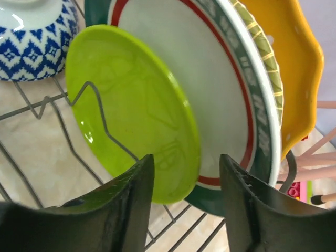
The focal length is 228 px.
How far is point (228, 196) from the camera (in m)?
0.111
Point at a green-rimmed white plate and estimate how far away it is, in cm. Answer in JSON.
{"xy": [206, 89], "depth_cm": 13.9}
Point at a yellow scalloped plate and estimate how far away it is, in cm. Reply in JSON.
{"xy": [293, 69], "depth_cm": 16.5}
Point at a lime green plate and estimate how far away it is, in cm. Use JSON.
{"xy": [134, 116], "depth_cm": 17.5}
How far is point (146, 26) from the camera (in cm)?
15.0
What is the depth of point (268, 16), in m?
0.162
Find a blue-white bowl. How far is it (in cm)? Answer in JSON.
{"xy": [18, 44], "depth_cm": 16.6}
